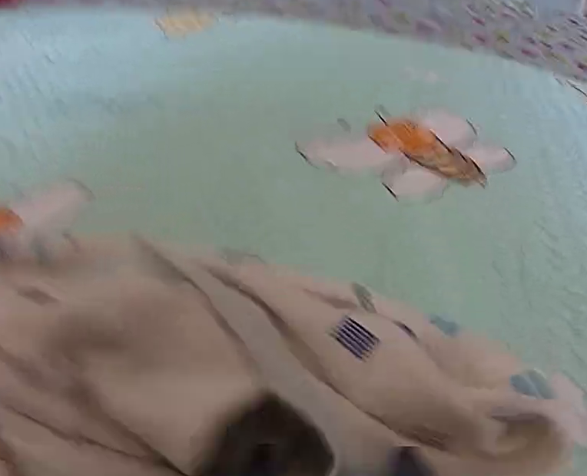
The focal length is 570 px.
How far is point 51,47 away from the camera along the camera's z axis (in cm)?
77.7

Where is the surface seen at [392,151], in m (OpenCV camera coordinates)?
(0.083, -0.074, 0.478)

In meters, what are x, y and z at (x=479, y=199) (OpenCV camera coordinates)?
(0.138, -0.032, 0.416)

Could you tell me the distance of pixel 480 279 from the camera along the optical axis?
32.8 cm

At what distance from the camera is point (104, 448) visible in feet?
0.54

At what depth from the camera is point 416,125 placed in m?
0.54

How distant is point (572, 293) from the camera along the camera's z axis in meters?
0.32

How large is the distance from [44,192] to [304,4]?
2.615 ft

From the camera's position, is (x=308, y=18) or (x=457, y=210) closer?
(x=457, y=210)

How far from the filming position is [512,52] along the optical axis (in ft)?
2.93

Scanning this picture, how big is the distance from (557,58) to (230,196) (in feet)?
2.53

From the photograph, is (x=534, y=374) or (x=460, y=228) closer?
(x=534, y=374)

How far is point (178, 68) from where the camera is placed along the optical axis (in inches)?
26.10

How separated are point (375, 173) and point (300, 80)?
0.777 ft

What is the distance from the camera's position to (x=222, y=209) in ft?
1.26

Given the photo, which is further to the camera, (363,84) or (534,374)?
(363,84)

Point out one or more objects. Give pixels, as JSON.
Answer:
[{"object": "garment", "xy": [68, 359]}]

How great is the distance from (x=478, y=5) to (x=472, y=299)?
116.3 centimetres
